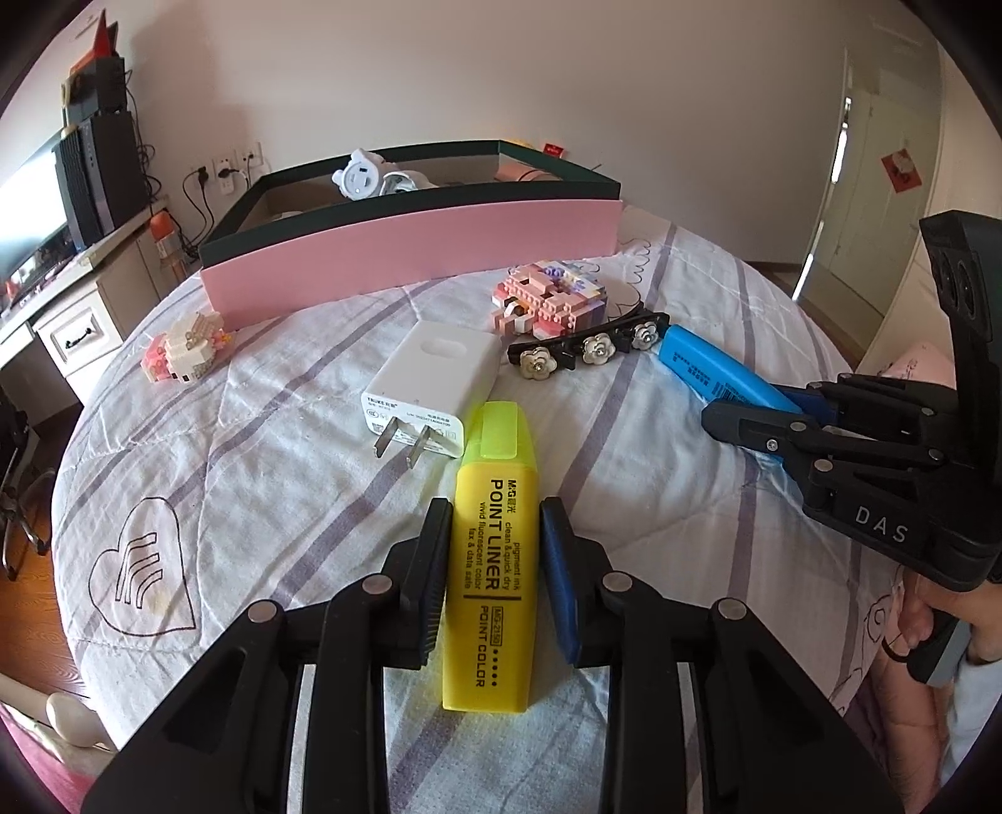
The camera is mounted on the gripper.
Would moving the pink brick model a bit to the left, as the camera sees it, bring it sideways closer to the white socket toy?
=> yes
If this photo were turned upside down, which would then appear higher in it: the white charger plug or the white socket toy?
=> the white charger plug
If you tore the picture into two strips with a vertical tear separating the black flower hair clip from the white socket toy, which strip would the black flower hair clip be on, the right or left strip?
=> right
